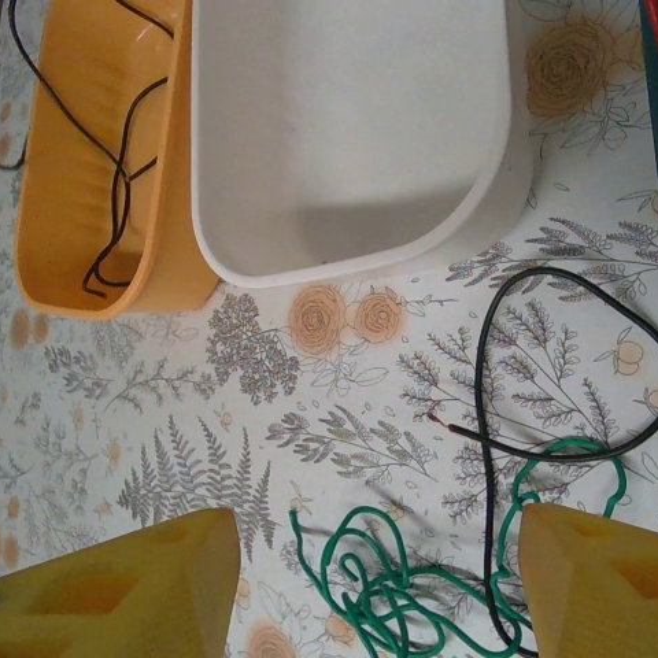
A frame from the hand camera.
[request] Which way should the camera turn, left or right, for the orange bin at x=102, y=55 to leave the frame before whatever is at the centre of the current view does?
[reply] right
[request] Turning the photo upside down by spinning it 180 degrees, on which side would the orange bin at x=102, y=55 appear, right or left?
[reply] right
